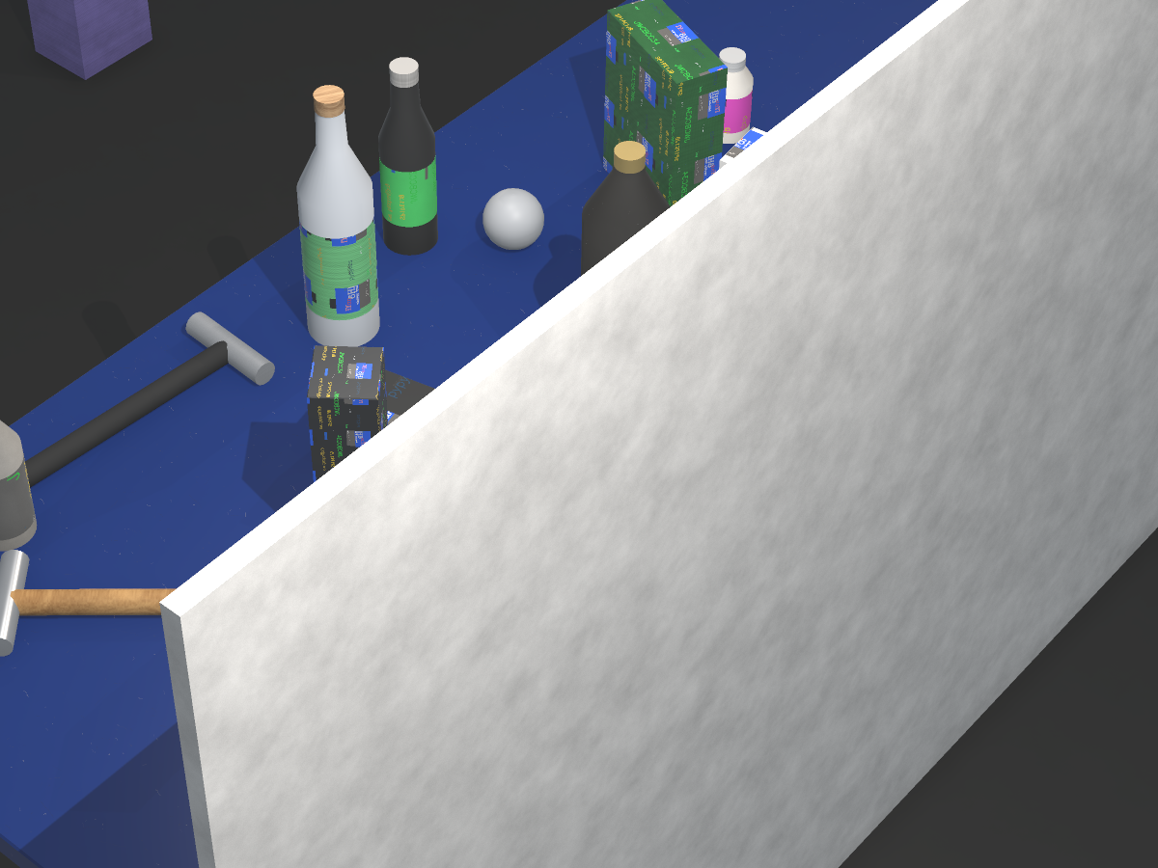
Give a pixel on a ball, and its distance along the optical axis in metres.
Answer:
(513, 219), 2.743 metres

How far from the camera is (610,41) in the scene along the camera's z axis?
9.075ft

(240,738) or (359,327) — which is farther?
(359,327)

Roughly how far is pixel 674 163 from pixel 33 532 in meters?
0.780

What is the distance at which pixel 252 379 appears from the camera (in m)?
2.622

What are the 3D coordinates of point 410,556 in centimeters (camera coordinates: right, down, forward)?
(-12.7, 9.2, 192.3)

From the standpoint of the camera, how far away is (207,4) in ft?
14.417

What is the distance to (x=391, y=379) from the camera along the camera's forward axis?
2.523 metres

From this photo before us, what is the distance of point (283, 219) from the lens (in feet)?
13.076

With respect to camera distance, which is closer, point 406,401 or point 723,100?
point 406,401

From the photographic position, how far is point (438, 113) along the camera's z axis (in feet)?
13.730

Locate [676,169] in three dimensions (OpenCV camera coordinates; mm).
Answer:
(105, -283, 2736)

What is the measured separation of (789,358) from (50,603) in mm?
723

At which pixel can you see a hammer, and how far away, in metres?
(155,394), 2.586 metres

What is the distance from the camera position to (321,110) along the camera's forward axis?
8.155 feet

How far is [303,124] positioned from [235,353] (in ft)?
5.208

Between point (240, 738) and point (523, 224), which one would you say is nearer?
point (240, 738)

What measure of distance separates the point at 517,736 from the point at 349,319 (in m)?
0.600

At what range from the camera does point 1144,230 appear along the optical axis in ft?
9.533
